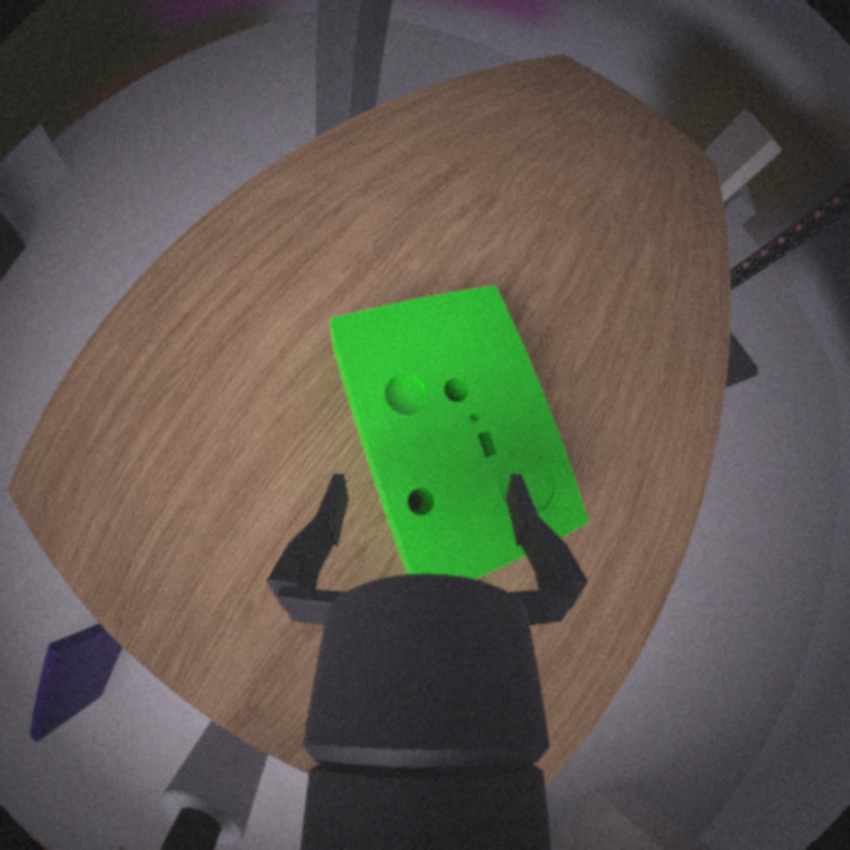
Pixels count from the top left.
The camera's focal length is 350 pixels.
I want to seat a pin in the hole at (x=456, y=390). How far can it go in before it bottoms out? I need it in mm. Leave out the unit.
34

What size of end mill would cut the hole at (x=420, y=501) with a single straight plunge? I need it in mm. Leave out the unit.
18

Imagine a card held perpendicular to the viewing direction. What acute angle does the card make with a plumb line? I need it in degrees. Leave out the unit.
73

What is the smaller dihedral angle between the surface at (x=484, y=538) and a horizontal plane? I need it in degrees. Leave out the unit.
0

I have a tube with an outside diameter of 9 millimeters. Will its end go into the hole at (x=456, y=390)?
yes

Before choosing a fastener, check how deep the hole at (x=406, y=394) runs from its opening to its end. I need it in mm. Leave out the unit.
8

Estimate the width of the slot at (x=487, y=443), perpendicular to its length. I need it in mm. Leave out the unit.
9

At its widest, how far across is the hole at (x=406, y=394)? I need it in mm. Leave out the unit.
28

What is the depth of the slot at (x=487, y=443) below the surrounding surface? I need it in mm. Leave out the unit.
15

